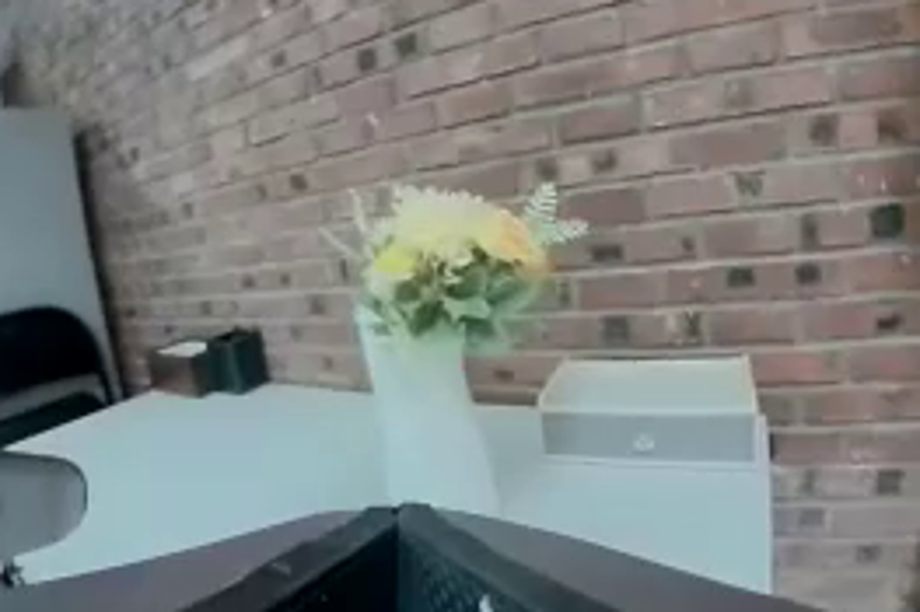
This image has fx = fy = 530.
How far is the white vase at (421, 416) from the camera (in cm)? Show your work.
Real size ≈ 7.4 cm
Edges: (382, 423), (475, 408)
Size in the image = √((475 - 382)² + (423 - 408)²) = 94 px
Depth = focal length · real size / size in the image = 530 · 7.4 / 94 = 41.7 cm
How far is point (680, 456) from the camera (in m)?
0.51
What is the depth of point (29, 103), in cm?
157.7
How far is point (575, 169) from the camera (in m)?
0.69
